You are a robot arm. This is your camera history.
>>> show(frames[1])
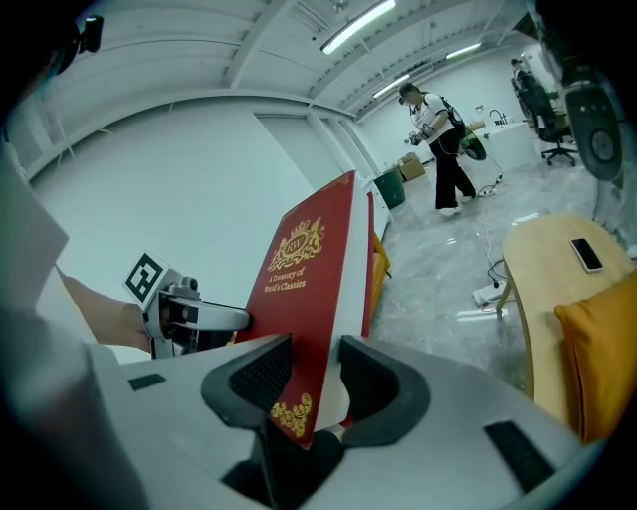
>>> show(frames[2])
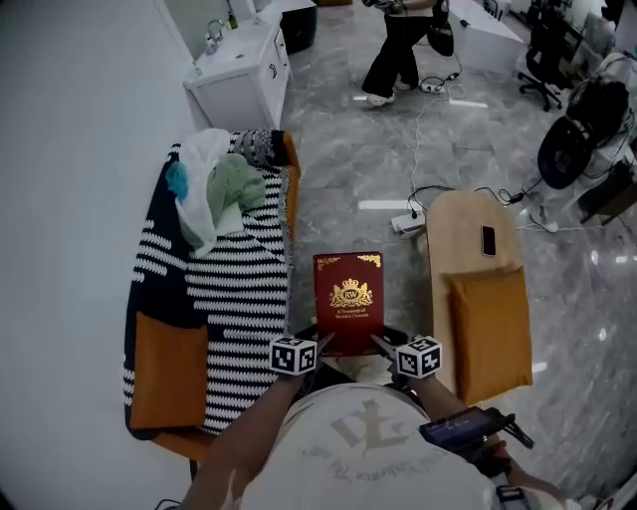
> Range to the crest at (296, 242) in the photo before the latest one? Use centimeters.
15.5 centimetres
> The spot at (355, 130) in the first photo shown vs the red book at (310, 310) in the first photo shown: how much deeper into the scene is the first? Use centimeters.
312.2 centimetres
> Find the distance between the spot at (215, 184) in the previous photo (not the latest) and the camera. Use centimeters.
99.0 centimetres
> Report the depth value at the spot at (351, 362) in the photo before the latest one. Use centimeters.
8.8 centimetres
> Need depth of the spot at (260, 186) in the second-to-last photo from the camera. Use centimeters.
126.6 centimetres
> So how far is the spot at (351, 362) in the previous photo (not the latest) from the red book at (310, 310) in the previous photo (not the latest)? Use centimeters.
4.9 centimetres
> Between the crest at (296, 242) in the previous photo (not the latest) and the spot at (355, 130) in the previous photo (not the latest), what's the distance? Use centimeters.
472.6 centimetres
